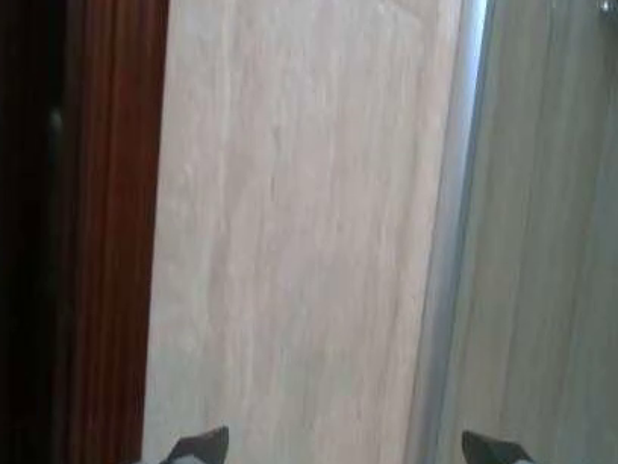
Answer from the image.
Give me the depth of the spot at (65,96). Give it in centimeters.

40.2 cm.

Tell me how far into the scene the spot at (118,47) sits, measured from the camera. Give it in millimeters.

399 mm.

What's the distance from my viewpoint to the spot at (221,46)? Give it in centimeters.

47.9 cm.

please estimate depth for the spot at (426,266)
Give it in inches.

29.6 in.

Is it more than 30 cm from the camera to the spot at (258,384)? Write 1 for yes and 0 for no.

1

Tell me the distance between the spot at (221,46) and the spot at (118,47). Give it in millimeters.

107 mm.

